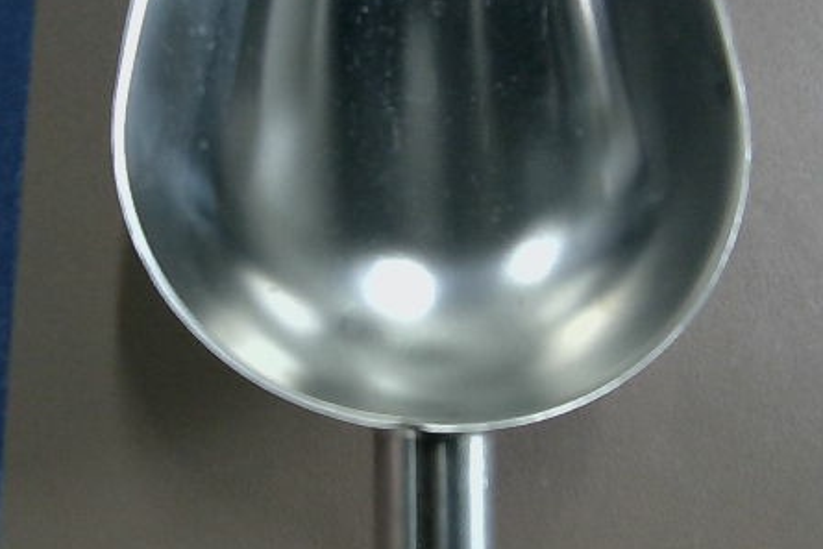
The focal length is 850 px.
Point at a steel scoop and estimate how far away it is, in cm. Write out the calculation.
Position in the image: (433, 122)
Edges: (148, 271), (718, 271)
Span in the image = 718 - 148 = 570 px
Physical span: about 10.2 cm
Depth = focal length * physical span / span in the image = 850 * 10.2 / 570 = 15.2 cm
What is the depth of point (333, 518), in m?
0.169
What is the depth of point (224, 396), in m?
0.170
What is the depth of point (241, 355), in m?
0.143
